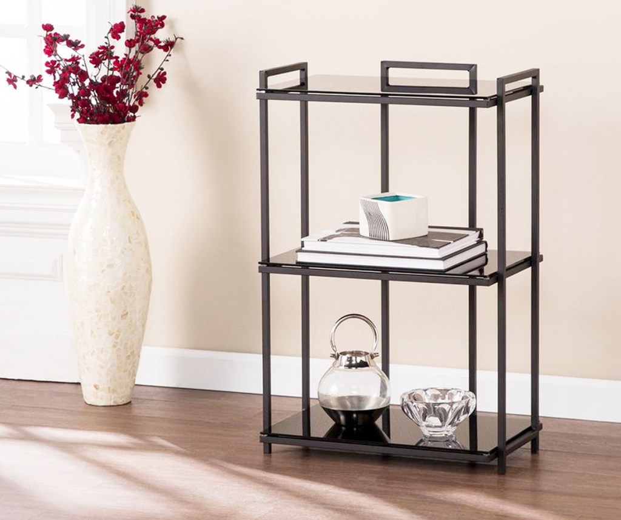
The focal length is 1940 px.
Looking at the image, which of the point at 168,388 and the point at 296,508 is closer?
the point at 296,508

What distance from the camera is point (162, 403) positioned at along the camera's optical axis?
18.8 ft

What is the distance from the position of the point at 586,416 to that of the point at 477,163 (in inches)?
30.3

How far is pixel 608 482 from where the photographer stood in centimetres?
460

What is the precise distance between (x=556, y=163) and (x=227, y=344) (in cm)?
125

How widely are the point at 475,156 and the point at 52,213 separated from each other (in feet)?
5.17

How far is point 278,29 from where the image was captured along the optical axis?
5647mm

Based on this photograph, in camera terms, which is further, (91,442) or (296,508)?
(91,442)

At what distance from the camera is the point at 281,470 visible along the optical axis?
4.78 metres

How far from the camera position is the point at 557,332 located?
542cm

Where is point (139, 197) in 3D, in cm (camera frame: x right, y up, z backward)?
(-53, 19, -597)

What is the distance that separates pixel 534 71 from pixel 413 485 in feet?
3.51

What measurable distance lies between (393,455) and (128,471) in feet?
2.20

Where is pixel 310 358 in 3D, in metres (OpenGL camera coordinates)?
(0.00, -0.30, -5.84)

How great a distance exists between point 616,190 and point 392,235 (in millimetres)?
864

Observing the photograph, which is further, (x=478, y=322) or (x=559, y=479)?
(x=478, y=322)

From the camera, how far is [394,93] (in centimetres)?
463

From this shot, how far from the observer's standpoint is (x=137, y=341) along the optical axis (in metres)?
5.71

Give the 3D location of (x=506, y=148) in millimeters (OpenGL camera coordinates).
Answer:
(540, 309, -5351)

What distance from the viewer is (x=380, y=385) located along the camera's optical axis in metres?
4.86

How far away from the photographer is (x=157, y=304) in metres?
6.02
